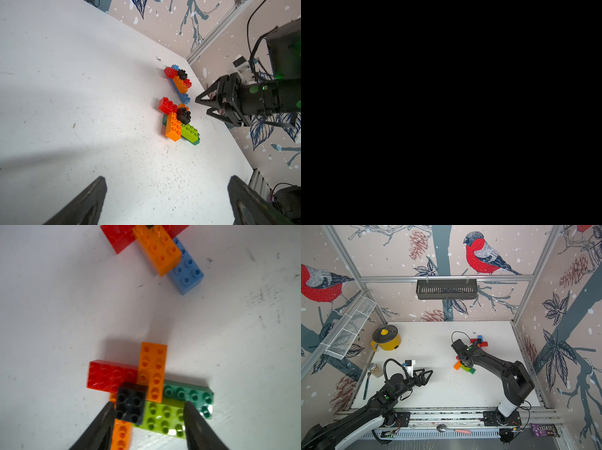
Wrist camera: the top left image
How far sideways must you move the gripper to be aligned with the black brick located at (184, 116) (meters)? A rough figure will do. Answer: 0.04 m to the right.
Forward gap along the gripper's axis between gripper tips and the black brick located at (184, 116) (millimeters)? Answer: Approx. 217 mm.
